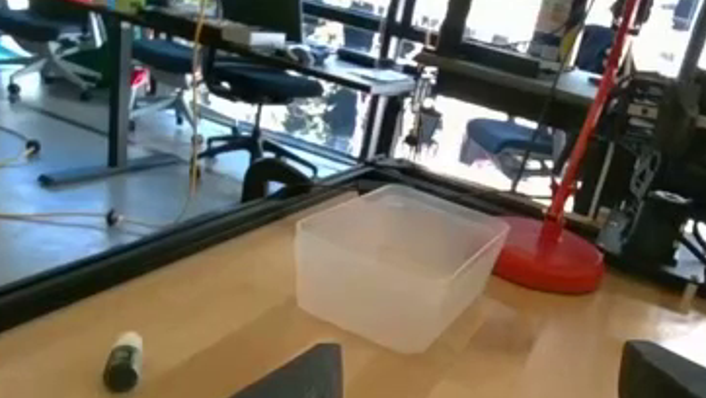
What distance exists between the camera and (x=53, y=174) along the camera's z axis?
305.6 cm

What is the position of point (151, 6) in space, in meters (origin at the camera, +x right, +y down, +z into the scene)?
(-0.778, -0.743, 2.626)

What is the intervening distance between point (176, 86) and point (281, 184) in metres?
3.387

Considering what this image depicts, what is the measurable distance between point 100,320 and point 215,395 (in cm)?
10.7

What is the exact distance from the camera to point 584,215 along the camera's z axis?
885 mm

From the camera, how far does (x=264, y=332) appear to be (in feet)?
1.466

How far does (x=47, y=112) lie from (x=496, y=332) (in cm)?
403.4

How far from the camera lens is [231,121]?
12.116 ft

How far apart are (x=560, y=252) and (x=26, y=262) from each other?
2.142 m

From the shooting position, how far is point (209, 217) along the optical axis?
59.6 centimetres

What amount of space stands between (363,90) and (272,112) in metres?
1.257

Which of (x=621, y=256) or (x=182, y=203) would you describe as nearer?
(x=621, y=256)

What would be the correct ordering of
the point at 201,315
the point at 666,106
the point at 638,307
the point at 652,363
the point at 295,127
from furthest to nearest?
the point at 295,127 → the point at 638,307 → the point at 666,106 → the point at 201,315 → the point at 652,363

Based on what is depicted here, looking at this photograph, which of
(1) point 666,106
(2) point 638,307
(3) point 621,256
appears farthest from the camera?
(3) point 621,256

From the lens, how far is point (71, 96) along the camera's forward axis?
4409 millimetres

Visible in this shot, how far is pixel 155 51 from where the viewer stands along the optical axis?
133.84 inches

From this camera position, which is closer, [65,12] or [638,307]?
[638,307]

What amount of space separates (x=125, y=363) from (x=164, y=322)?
0.249 ft

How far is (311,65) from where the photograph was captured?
2.307m

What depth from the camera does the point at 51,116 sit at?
12.906 ft

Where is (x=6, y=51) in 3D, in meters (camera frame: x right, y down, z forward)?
(-2.219, -0.936, 4.391)

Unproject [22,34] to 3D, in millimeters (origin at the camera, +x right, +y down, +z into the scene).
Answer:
(-1779, -881, 3688)

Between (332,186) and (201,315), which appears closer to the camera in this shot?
(201,315)
